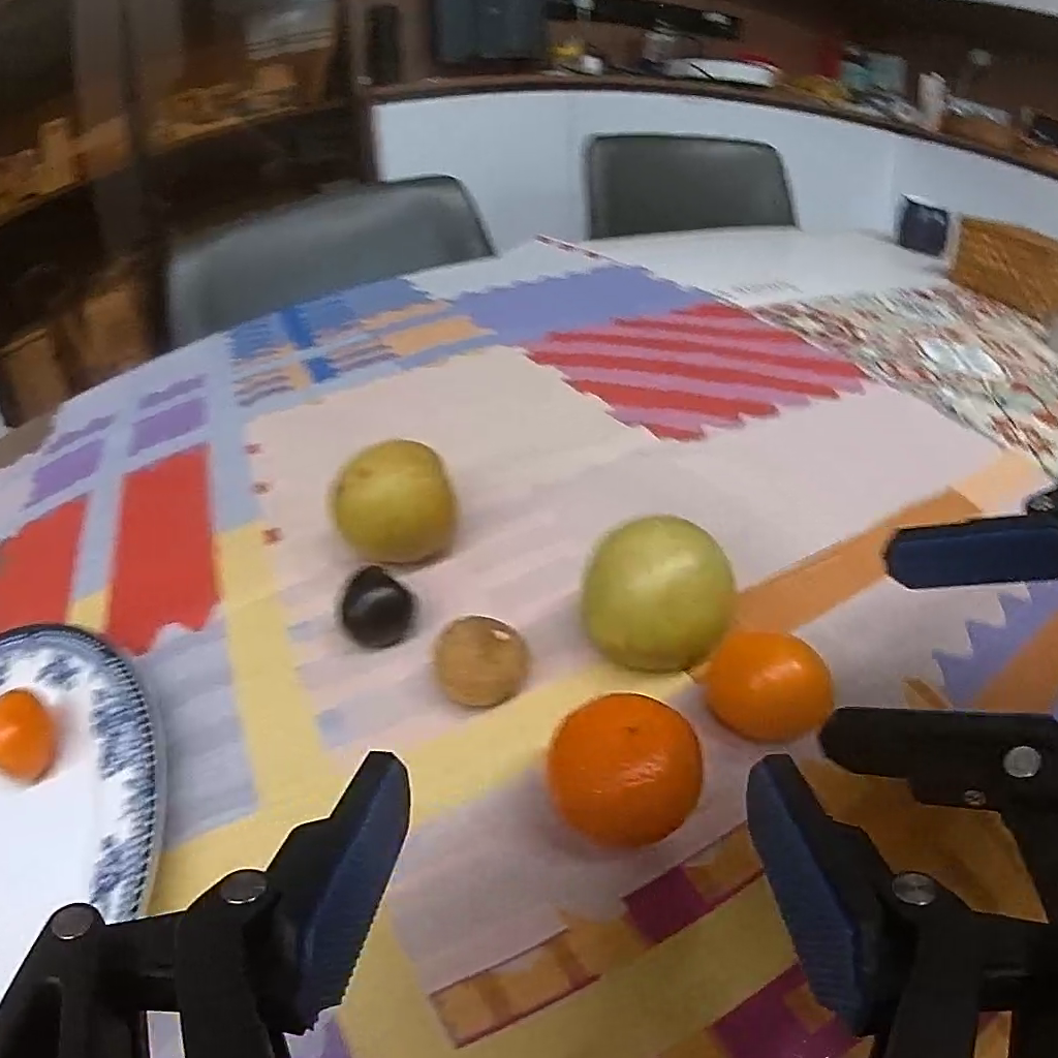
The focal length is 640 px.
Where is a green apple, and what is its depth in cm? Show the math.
Pixel: (658, 594)
Endpoints: (580, 587), (738, 601)
Size in the image = √((738 − 580)² + (601 − 587)²) = 159 px
Actual size ≈ 4.9 cm
Depth = focal length × actual size ÷ size in the image = 640 × 4.9 ÷ 159 = 19.7 cm
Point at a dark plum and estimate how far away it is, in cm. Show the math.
Pixel: (374, 604)
Endpoints: (344, 587), (408, 636)
Size in the image = √((408 − 344)² + (636 − 587)²) = 81 px
Actual size ≈ 2.8 cm
Depth = focal length × actual size ÷ size in the image = 640 × 2.8 ÷ 81 = 22.1 cm
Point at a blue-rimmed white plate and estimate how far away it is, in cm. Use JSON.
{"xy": [124, 778], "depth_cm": 15.9}
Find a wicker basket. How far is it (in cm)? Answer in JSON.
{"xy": [1015, 263], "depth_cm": 55.0}
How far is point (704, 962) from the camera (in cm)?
13.7
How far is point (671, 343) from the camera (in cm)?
40.9
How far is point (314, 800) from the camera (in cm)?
17.0
